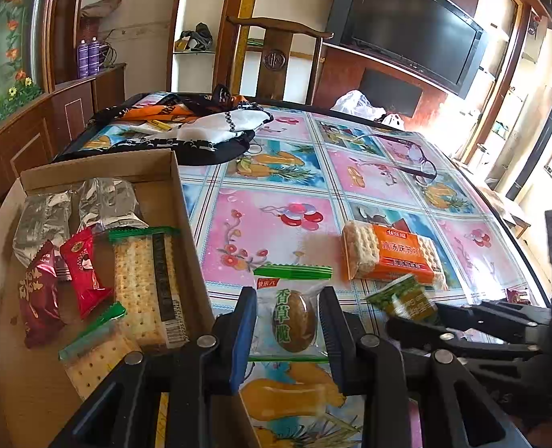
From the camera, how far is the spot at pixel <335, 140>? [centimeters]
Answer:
43.1 cm, roughly.
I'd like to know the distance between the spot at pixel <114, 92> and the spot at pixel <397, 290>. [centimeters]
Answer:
It comes to 167.4 cm.
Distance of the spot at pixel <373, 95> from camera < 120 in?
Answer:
Yes.
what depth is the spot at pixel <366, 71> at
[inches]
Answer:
Its depth is about 52.1 in.
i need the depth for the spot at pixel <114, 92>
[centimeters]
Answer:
111.2 cm from the camera.
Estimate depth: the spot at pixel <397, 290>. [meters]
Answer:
0.178 m, roughly.
